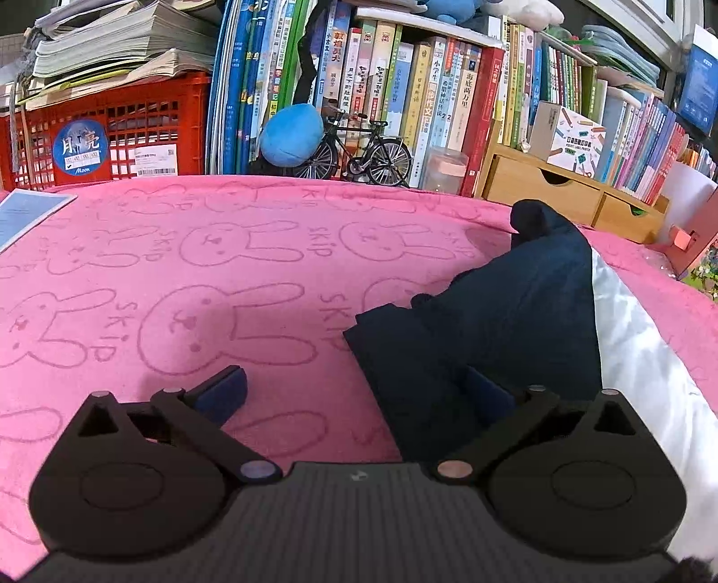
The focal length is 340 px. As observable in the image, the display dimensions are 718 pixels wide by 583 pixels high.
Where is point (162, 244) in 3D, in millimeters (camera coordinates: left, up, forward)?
(156, 37, 236)

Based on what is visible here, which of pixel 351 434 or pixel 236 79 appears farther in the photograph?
pixel 236 79

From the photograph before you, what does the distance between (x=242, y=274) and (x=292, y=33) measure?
29.2cm

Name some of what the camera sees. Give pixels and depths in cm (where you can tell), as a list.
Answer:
- navy-and-white garment (516,323)
- pink bunny-print cover (189,278): 20.8 cm

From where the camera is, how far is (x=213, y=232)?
26.3 centimetres

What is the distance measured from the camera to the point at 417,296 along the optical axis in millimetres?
227

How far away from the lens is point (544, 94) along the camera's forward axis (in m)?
0.415

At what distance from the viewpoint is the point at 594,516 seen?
1.52 inches

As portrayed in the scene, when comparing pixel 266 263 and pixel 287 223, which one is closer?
pixel 266 263

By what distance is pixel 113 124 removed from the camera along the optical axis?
0.939ft

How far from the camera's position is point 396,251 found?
28.3 centimetres

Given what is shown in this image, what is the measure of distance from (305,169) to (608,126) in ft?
1.727

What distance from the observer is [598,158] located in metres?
0.415

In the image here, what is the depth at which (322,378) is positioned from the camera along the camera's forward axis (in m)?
0.163

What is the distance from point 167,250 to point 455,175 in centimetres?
35.9

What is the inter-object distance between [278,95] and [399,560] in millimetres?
410

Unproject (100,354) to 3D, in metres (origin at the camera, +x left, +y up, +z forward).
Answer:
(0.141, -0.035, 0.141)

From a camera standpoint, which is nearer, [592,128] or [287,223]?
[287,223]
